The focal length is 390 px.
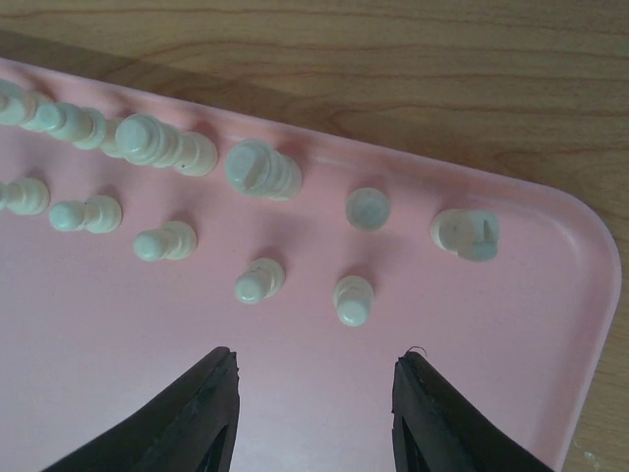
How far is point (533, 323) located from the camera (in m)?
0.150

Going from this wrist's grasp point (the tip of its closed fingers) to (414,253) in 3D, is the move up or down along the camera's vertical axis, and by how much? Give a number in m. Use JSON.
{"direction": "up", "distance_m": 0.027}

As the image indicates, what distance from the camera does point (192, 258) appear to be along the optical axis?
0.163 meters

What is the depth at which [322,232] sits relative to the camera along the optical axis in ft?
0.512

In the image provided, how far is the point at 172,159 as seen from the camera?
0.129 meters

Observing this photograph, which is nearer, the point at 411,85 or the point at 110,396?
the point at 411,85

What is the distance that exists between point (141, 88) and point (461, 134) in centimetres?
13.4

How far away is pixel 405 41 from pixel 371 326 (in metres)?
0.114

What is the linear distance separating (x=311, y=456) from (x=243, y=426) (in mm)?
32

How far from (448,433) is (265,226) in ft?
0.374

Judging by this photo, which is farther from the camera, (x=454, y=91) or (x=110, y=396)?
(x=110, y=396)

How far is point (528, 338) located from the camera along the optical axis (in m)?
0.150

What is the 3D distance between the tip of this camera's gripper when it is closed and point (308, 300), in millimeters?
64

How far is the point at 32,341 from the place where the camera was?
174mm

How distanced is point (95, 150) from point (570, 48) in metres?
0.195

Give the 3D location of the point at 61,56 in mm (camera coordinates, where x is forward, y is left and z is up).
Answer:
(166, 111, 78)

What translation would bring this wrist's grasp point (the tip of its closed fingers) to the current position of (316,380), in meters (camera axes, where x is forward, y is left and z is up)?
(0.066, 0.000, -0.027)

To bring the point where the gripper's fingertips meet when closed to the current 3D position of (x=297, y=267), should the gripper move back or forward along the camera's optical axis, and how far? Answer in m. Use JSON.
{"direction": "forward", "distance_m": 0.063}

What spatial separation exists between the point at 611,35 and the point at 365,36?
0.091 m

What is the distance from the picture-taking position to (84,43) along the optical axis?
0.540ft

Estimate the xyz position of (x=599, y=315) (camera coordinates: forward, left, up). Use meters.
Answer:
(0.138, -0.103, -0.029)

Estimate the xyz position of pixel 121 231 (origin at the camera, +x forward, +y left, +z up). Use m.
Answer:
(0.166, 0.084, 0.002)

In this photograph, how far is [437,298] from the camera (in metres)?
0.153

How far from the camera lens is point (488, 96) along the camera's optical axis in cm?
14.8
